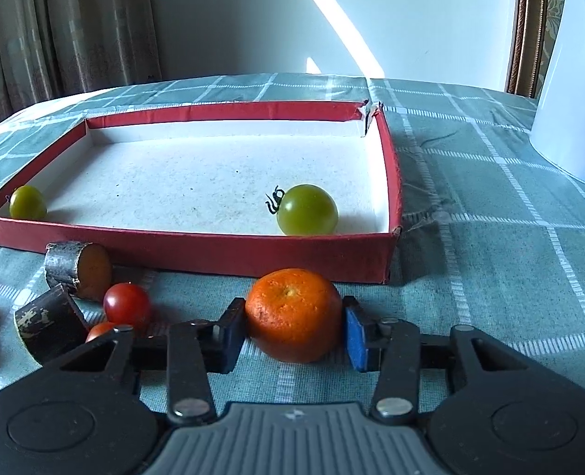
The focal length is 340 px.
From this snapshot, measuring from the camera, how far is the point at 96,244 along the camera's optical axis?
17.4 centimetres

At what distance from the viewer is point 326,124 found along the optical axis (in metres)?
0.312

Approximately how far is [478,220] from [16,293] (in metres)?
0.327

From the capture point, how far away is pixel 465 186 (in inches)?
9.98

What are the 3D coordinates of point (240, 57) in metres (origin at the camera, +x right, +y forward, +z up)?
(-0.176, 1.052, 0.606)

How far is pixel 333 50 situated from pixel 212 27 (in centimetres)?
43.7

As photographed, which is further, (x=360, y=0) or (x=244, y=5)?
(x=244, y=5)

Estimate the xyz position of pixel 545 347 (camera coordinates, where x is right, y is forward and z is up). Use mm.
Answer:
(133, 139, -60)

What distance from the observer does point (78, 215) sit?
0.786 ft

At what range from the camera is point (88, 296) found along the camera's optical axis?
166 mm

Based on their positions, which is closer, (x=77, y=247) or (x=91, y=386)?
(x=91, y=386)

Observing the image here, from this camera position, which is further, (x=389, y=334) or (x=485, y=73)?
(x=485, y=73)

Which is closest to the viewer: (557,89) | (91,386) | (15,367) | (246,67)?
(91,386)

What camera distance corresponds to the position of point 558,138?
281mm

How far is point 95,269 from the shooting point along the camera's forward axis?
17.0 centimetres

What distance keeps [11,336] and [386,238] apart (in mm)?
224

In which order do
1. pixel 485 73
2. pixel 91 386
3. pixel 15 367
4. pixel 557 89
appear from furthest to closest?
pixel 485 73
pixel 557 89
pixel 15 367
pixel 91 386

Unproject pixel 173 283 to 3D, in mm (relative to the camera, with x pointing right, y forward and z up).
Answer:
(-67, 187, -26)

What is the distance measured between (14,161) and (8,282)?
25.7 cm

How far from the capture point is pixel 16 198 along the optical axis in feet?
0.689

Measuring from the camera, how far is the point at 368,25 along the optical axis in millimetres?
835

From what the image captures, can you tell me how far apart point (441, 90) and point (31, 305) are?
551mm

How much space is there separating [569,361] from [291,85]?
475 mm
